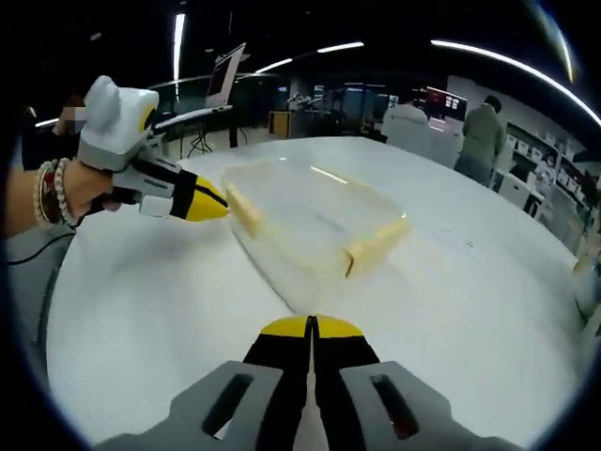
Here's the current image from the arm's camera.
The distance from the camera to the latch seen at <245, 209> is 139 mm.
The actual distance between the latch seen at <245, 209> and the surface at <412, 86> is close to 5420 mm.
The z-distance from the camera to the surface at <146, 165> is 154 mm.
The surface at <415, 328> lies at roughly 135 mm from the camera.
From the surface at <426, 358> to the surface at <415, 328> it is 30 mm.
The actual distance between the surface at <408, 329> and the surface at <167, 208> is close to 236 mm.
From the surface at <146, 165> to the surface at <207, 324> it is 173 mm.
